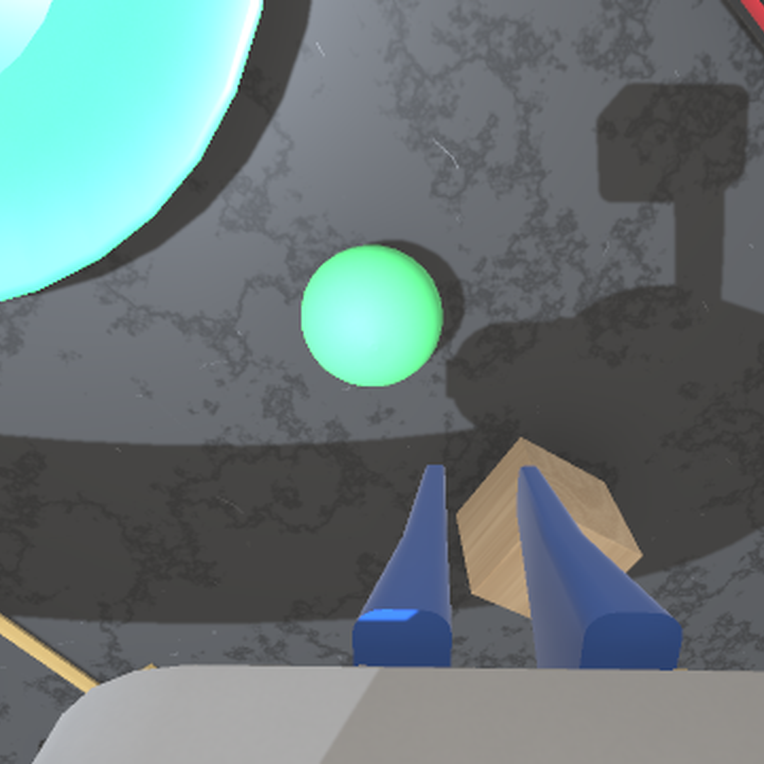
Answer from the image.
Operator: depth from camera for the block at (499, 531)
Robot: 24.1 centimetres
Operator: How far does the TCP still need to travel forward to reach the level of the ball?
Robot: 5.9 centimetres
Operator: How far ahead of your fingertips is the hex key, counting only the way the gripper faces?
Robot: 9.5 centimetres
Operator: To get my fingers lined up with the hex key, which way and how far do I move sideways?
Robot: 17.9 centimetres left
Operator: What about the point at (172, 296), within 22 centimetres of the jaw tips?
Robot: Yes
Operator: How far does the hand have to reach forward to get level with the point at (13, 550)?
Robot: 9.5 centimetres
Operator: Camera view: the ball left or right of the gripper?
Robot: Left
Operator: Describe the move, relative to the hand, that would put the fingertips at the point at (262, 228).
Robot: 6.4 centimetres left, 3.6 centimetres up, 9.4 centimetres forward
